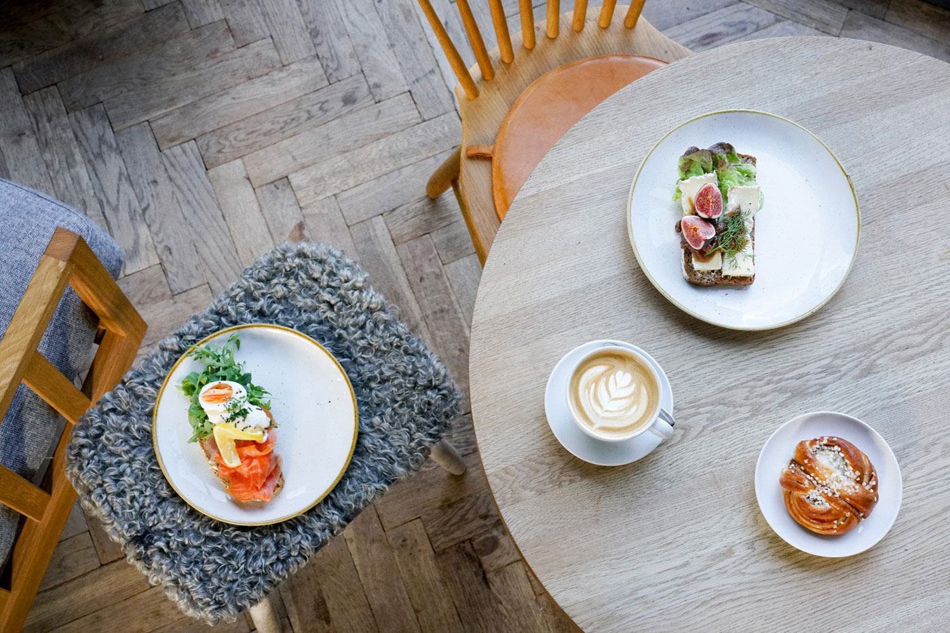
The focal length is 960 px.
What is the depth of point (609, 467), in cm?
103.9
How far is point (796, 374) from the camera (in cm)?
105.8
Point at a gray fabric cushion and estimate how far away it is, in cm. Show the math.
Pixel: (275, 549)
Edges: (126, 552), (394, 319)
Size in pixels = √((394 − 126)² + (552 − 319)²) = 355 px
Actual size ≈ 45.3 cm
Distance = focal length × actual size ÷ size in pixels = 960 × 45.3 ÷ 355 = 122.5 cm
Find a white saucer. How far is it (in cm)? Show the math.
Pixel: (782, 457)
Edges: (769, 438), (890, 528)
Size in pixels = √((890 − 769)² + (528 − 438)²) = 151 px
Actual size ≈ 16.1 cm
Distance = focal length × actual size ÷ size in pixels = 960 × 16.1 ÷ 151 = 102.4 cm
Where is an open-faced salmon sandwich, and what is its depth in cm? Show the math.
Pixel: (233, 424)
Edges: (206, 348), (261, 500)
Size in pixels = √((261 − 206)² + (500 − 348)²) = 162 px
Actual size ≈ 19.5 cm
Distance = focal length × actual size ÷ size in pixels = 960 × 19.5 ÷ 162 = 115.6 cm
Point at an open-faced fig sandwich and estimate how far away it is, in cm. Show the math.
Pixel: (717, 215)
Edges: (715, 144), (719, 285)
Size in pixels = √((719 − 715)² + (285 − 144)²) = 141 px
Actual size ≈ 15.6 cm
Distance = focal length × actual size ÷ size in pixels = 960 × 15.6 ÷ 141 = 106.2 cm
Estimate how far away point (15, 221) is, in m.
1.294
